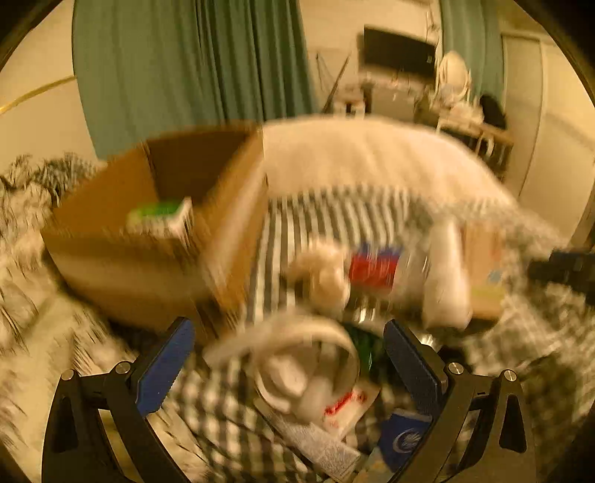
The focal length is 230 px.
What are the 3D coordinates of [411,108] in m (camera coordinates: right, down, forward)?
(1.076, -1.280, 1.480)

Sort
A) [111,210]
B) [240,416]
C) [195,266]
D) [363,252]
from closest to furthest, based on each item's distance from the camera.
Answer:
[195,266]
[240,416]
[363,252]
[111,210]

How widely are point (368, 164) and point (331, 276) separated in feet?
0.961

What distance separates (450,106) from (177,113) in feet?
7.845

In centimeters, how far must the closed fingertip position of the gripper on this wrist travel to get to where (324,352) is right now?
7.5

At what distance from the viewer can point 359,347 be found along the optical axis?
0.187 meters

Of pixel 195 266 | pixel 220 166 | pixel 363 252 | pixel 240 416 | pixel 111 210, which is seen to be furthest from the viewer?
pixel 220 166

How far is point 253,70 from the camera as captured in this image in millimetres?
1674

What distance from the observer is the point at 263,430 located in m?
0.159

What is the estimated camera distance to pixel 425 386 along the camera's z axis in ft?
0.206

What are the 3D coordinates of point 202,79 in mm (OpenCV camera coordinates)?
(-784, -1612, 1534)

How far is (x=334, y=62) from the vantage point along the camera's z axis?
154.2 cm

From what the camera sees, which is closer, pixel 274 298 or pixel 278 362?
pixel 278 362

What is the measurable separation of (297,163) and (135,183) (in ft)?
0.996

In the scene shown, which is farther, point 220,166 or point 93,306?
point 220,166

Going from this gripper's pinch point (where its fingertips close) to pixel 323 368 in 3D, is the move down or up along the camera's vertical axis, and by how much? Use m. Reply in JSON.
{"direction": "down", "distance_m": 0.063}

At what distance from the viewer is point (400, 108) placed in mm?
1493

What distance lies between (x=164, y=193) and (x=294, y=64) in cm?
204.8

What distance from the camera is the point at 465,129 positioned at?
1.364 m

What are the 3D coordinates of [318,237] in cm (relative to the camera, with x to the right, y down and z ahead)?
(4.2, -2.5, 32.0)

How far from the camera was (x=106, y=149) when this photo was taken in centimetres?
74.9

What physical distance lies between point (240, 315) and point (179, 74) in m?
1.880

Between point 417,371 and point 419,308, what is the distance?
0.141m

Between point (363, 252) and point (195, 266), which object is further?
point (363, 252)

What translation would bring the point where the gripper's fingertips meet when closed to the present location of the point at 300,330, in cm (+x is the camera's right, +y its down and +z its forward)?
(1.0, 2.5, 4.4)

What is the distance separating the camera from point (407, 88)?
1.567 meters

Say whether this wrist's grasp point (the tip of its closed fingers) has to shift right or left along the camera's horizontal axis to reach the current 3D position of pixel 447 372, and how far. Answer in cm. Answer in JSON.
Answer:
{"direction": "right", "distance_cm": 5.9}
